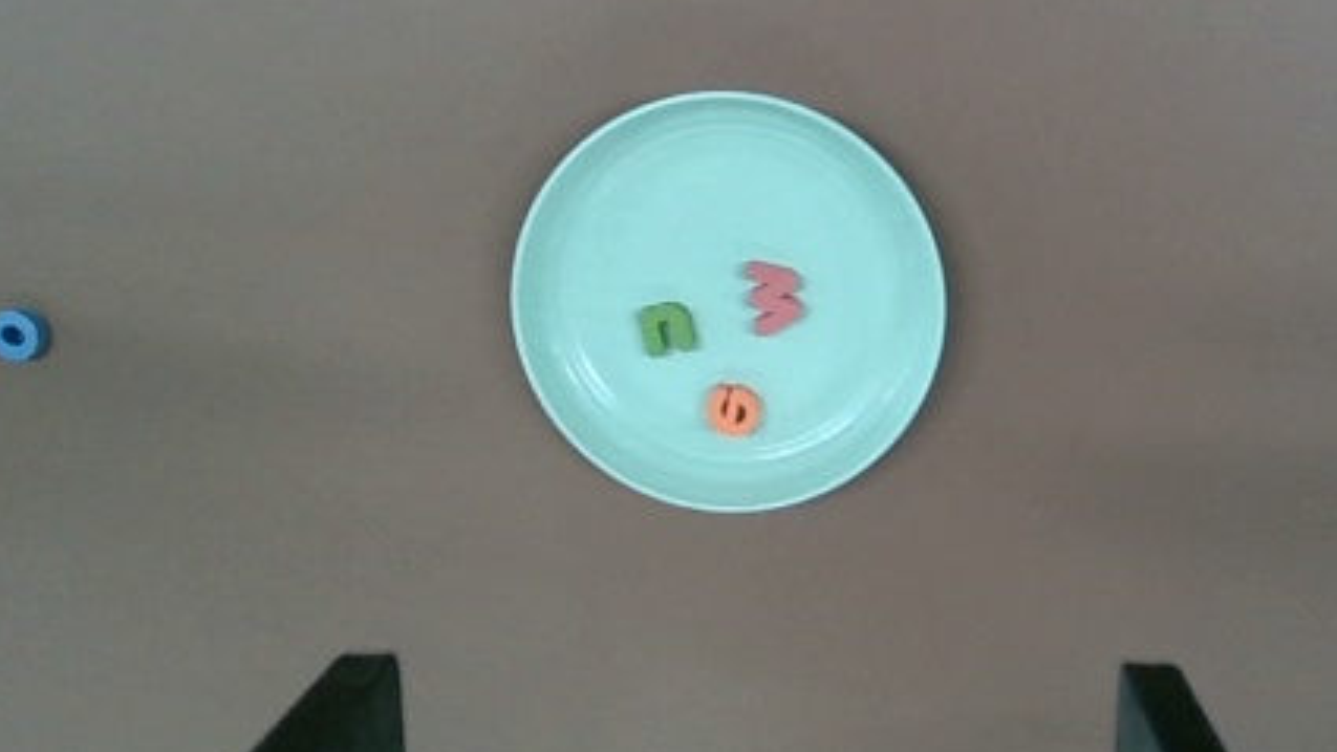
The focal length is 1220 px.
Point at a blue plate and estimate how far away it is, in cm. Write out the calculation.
Position in the image: (687, 193)
Opposite edges: (577, 149), (882, 454)
Size in the image = √((882 - 577)² + (454 - 149)²) = 431 px
Actual size ≈ 19.7 cm
Depth = focal length × actual size / size in the image = 1220 × 19.7 / 431 = 55.8 cm
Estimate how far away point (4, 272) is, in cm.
58.7
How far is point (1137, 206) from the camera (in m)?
0.562
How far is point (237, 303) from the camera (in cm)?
58.7
